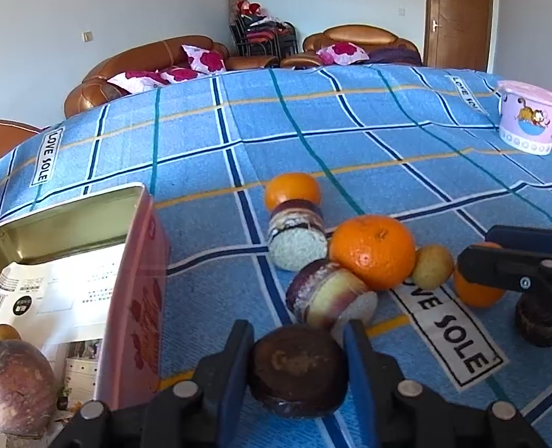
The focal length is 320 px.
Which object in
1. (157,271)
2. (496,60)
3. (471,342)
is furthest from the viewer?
(496,60)

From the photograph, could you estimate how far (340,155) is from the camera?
0.299 meters

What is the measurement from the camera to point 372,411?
2.66 inches

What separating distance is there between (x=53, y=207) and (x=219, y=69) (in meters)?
3.004

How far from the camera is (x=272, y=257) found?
0.178 meters

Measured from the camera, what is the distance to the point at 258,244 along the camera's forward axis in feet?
0.671

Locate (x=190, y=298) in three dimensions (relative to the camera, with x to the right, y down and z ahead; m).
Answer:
(-0.049, 0.041, 0.173)

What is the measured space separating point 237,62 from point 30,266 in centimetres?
343.6

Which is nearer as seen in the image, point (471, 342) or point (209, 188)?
point (471, 342)

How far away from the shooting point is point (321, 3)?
334.2 centimetres

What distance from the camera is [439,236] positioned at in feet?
0.643

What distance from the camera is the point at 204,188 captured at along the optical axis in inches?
10.52

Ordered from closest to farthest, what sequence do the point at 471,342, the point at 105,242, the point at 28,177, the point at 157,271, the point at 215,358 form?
the point at 215,358 < the point at 471,342 < the point at 157,271 < the point at 105,242 < the point at 28,177

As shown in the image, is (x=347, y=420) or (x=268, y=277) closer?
(x=347, y=420)

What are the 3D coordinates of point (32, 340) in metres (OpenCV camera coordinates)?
(-0.156, 0.069, 0.147)

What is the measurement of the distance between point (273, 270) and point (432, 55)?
4309 millimetres

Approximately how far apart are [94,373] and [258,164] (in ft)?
0.717

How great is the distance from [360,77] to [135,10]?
304.2 centimetres

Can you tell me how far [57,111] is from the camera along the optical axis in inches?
75.80

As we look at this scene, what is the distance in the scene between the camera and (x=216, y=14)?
134.23 inches

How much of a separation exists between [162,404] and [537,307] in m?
0.170

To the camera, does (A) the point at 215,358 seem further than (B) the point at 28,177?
No

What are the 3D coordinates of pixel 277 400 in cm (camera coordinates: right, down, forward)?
(0.0, 5.7, 9.3)
